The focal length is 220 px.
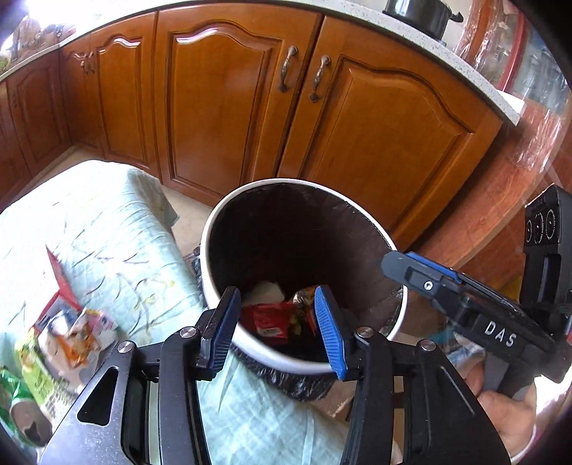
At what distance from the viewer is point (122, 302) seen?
148mm

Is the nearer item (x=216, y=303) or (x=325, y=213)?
(x=216, y=303)

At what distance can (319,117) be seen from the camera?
0.436 m

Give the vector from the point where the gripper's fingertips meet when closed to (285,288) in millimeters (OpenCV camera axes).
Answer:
(17, 48, 208)

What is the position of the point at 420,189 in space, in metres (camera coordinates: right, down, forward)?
(0.359, -0.112, 0.450)

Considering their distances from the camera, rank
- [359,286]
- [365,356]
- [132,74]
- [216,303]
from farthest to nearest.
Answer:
[132,74] → [359,286] → [216,303] → [365,356]

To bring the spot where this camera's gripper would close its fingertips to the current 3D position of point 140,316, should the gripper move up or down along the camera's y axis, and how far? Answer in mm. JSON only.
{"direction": "down", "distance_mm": 31}

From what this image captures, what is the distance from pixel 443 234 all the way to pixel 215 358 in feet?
2.247

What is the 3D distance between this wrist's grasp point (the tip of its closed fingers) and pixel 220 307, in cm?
4.2

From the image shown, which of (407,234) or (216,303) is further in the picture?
(407,234)

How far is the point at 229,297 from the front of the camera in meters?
0.107

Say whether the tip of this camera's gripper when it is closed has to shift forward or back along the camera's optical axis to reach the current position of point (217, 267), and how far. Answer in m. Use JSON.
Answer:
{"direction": "forward", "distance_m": 0.052}

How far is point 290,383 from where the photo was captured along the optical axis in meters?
0.138

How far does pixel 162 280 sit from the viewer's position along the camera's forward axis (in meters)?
0.168

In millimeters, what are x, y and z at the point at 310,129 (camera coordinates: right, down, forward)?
(80, -243, 463)

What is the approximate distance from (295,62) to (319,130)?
6.70 inches

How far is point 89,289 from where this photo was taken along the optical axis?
0.144 meters

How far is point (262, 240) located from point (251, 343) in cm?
17.0

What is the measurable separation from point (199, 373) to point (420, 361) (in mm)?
80

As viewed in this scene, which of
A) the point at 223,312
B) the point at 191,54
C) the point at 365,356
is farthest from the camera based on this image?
the point at 191,54

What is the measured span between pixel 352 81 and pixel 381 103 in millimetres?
75

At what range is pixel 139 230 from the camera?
192 mm

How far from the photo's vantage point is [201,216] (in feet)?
2.582

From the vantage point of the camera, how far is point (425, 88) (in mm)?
290

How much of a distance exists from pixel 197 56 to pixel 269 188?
1.527ft

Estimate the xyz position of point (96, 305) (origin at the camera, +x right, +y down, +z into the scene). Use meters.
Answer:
(-0.156, 0.062, 0.138)

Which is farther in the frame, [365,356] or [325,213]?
[325,213]
